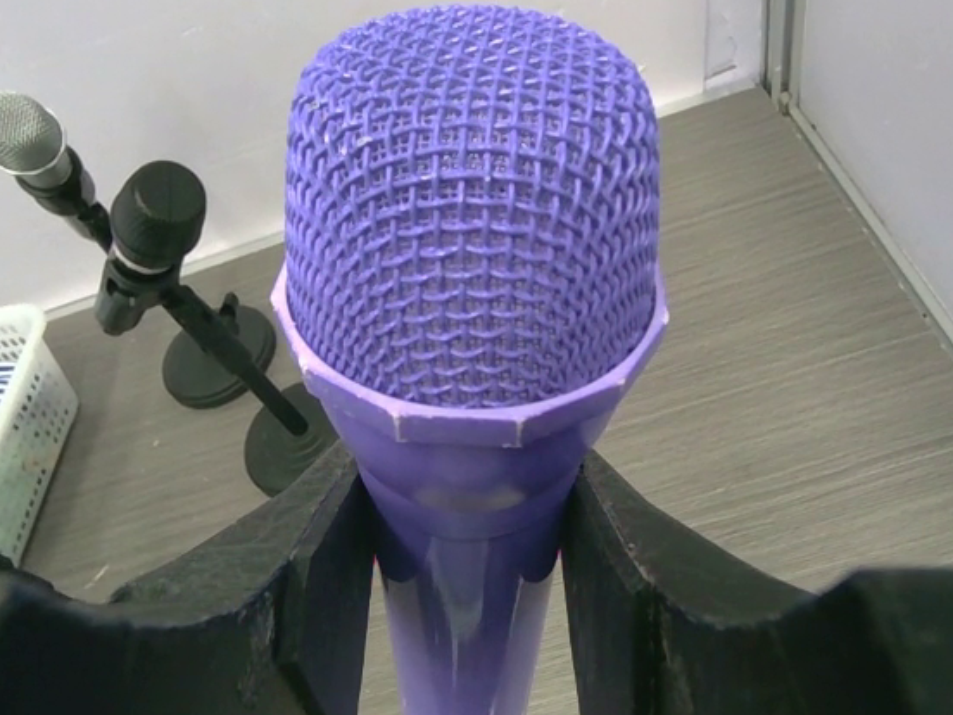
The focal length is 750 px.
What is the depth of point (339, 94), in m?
0.07
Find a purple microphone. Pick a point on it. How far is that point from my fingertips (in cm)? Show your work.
Where the fingertips would meet: pixel (469, 457), depth: about 14.9 cm
Purple microphone: pixel (470, 301), depth: about 7.9 cm
Ahead = object depth - fingertip depth = 7.9 - 14.9 = -7.0 cm
Right of the fingertips: about 0.2 cm
Down from the fingertips: about -2.5 cm
Total distance = sqrt(ahead^2 + right^2 + down^2) = sqrt((-7.0)^2 + 0.2^2 + (-2.5)^2) = 7.4 cm
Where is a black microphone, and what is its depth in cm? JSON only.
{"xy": [18, 128], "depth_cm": 44.9}
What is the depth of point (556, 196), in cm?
7.5
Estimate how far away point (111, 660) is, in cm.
4.5
